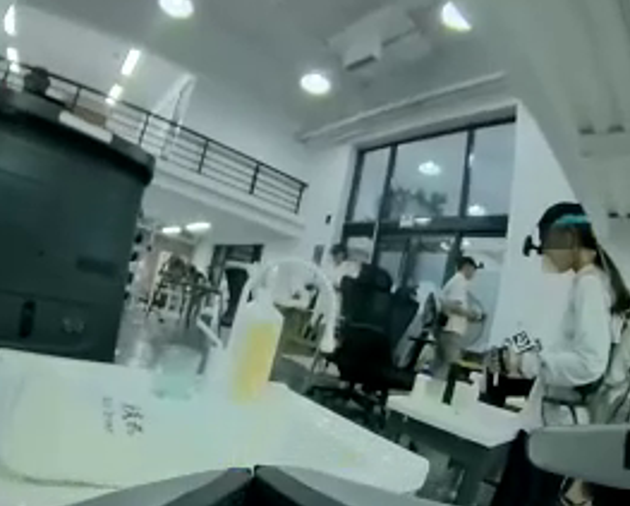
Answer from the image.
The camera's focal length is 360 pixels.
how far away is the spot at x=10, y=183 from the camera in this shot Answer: The spot at x=10, y=183 sits about 0.6 m away.
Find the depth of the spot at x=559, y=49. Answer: Depth: 1.9 m.
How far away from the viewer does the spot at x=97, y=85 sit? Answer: That's 4.9 m.
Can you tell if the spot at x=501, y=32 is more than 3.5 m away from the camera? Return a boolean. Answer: False
